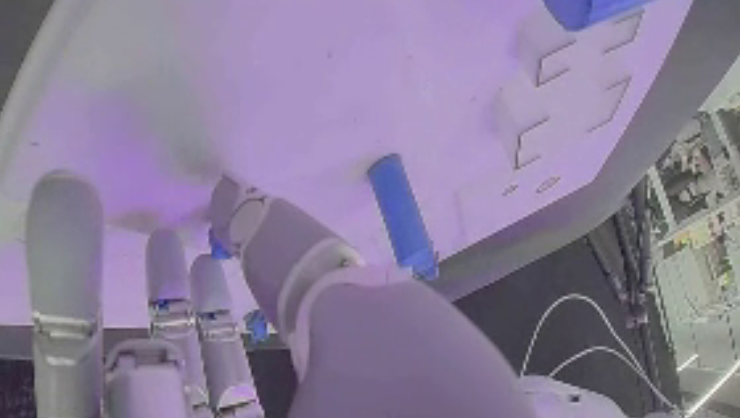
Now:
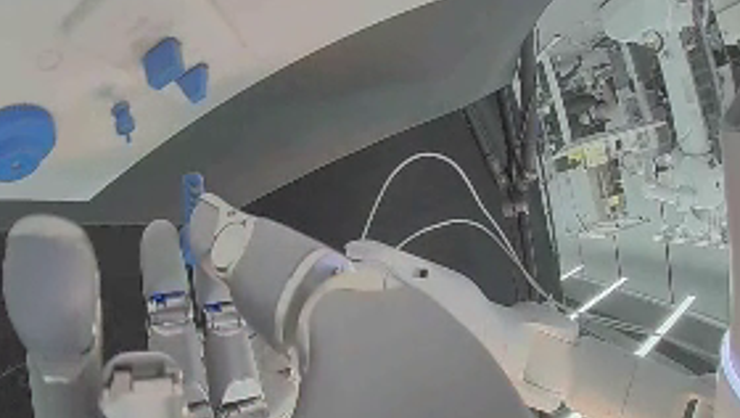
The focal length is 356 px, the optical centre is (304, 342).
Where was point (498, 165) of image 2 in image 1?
[618, 281]
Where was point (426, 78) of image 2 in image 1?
[564, 225]
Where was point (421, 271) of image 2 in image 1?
[573, 397]
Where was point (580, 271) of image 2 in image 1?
[695, 360]
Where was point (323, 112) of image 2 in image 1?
[485, 263]
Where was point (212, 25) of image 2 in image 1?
[452, 230]
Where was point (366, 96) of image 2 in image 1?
[518, 247]
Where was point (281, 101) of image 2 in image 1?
[461, 262]
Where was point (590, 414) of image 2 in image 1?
out of view
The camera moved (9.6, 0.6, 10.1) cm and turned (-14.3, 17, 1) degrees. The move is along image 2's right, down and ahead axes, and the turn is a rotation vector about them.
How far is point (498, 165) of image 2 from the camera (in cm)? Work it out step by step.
In image 1: (618, 281)
Lens distortion: too large to triangulate
Estimated depth ≈ 62.9 cm
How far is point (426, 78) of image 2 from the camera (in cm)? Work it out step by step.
In image 1: (564, 225)
Lens distortion: too large to triangulate
Estimated depth ≈ 40.6 cm
